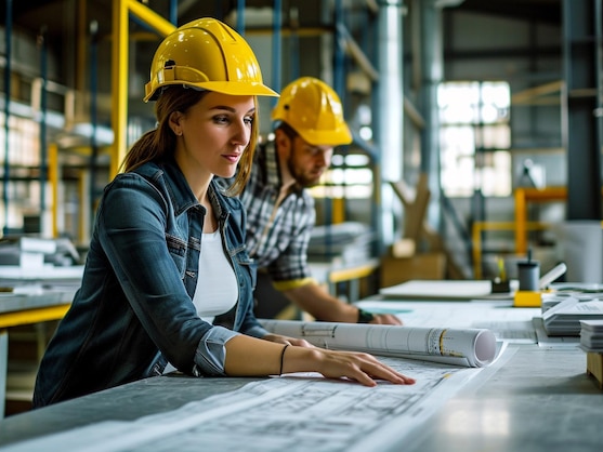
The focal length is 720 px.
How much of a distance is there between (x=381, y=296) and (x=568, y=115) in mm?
3850

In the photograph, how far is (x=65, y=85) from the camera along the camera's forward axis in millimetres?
13642

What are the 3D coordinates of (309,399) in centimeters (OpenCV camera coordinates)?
(1, 26, 107)

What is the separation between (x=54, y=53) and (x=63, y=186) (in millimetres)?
2979

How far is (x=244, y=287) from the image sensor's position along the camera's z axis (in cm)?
171

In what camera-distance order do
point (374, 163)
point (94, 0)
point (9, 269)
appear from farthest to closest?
point (94, 0)
point (374, 163)
point (9, 269)

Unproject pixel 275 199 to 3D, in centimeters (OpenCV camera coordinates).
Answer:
(-10, -10, 280)

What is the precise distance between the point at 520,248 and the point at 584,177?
2.88ft

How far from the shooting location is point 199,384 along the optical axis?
1.20 metres

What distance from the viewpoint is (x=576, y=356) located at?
1.46 meters

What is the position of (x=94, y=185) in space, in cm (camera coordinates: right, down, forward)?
(-179, -35, 623)

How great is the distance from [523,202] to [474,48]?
32.0ft

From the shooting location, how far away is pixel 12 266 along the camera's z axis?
2.68m

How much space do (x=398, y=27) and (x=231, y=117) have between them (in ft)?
23.3

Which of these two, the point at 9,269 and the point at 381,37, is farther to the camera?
the point at 381,37

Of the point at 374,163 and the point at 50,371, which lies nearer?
the point at 50,371

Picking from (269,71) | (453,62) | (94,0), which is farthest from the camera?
(453,62)

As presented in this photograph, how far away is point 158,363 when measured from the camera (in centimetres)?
148

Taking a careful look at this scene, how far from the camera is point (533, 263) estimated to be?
262 centimetres

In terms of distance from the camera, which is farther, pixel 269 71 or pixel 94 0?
pixel 94 0

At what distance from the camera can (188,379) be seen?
1.27 metres

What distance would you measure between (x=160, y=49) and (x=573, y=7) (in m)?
5.19

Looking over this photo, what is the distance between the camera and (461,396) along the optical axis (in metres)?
1.10
